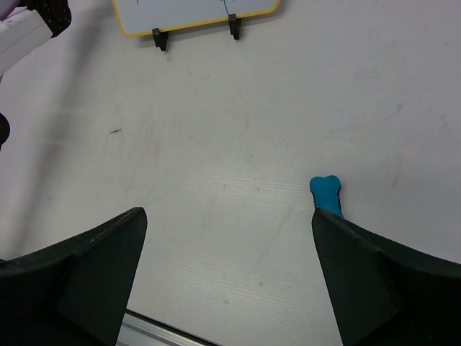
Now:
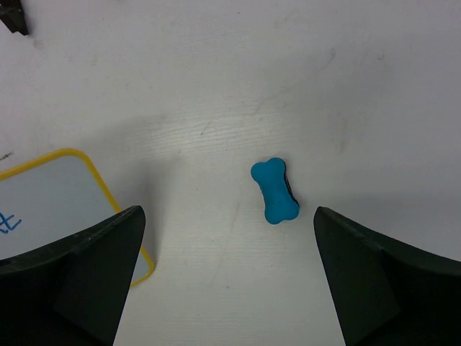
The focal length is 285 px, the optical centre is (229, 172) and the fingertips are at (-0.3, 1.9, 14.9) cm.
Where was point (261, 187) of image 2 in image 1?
[314, 198]
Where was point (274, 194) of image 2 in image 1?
[325, 205]
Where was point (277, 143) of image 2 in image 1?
[337, 167]
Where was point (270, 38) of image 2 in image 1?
[349, 86]
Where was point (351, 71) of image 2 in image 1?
[413, 123]
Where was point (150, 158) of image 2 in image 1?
[226, 157]
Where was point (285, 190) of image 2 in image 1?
[336, 204]
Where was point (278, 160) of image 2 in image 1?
[335, 178]
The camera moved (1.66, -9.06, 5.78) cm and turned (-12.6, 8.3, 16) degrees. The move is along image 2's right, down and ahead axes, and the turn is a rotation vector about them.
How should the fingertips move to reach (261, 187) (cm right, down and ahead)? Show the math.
In image 1: (314, 198)
Lens distortion: small
Corrected for the turn = (314, 198) rotated by (12.6, -8.3, -16) degrees = (267, 118)
Disparity in y = 118 - 187 = -69 px
Pixels from centre = 118 - 172 = -54 px
Depth = (focal length * move down - pixels from centre * move ahead) / disparity = (285 * (-9.06) - (-54) * 5.78) / (-69) = (-2582.1 - (-312.12)) / (-69) = -2269.98 / (-69) = 32.9 cm
Right of the camera = (x - centre x) * depth / focal length = (261 - 229) * 32.9 / 285 = 3.7 cm
Down from the camera = (y - centre y) * depth / focal length = (187 - 172) * 32.9 / 285 = 1.7 cm
Offset = (right, down, depth) - fingertips = (3.7, 1.7, 32.9) - (-0.3, 1.9, 14.9) = (4.0, -0.2, 18.0) cm
Would closing now pinch that exact spot? no
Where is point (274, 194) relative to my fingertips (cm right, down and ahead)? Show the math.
In image 1: (325, 205)
Lens distortion: small
Corrected for the turn = (325, 205) rotated by (12.6, -8.3, -16) degrees = (278, 121)
Disparity in y = 121 - 194 = -73 px
Pixels from centre = 121 - 172 = -51 px
Depth = (focal length * move down - pixels from centre * move ahead) / disparity = (285 * (-9.06) - (-51) * 5.78) / (-73) = (-2582.1 - (-294.78)) / (-73) = -2287.32 / (-73) = 31.3 cm
Right of the camera = (x - centre x) * depth / focal length = (274 - 229) * 31.3 / 285 = 4.9 cm
Down from the camera = (y - centre y) * depth / focal length = (194 - 172) * 31.3 / 285 = 2.4 cm
Offset = (right, down, depth) - fingertips = (4.9, 2.4, 31.3) - (-0.3, 1.9, 14.9) = (5.2, 0.5, 16.4) cm
Would closing now pinch that exact spot? no
